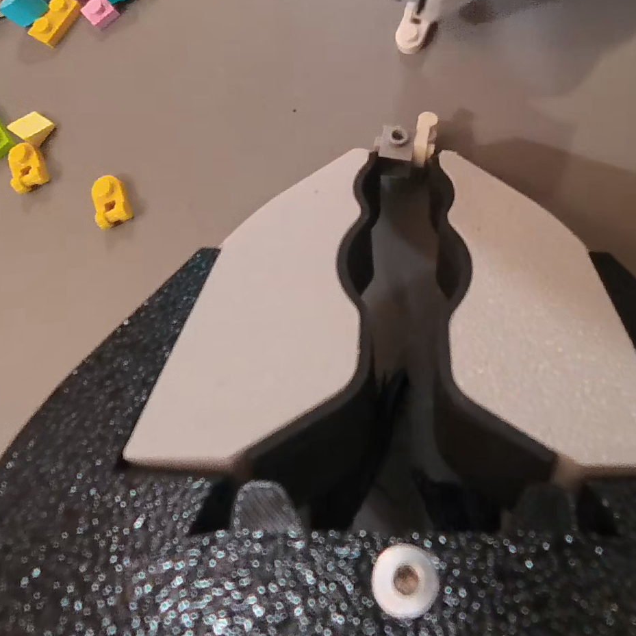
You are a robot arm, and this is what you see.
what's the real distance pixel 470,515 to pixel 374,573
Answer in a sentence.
The Euclidean distance from pixel 470,515 to pixel 374,573 measures 84 millimetres.
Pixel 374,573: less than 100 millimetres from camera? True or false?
true
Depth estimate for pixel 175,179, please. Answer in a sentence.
The range from the camera to pixel 175,179 is 156 millimetres.
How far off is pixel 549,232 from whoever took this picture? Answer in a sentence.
Pixel 549,232 lies at roughly 93 millimetres from the camera.
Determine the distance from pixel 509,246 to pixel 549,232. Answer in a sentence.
The real-world distance between pixel 509,246 and pixel 549,232 is approximately 9 millimetres.
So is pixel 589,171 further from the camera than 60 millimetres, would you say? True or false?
true
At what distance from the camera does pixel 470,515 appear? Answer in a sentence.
Relative to the camera, pixel 470,515 sits at a depth of 133 millimetres.
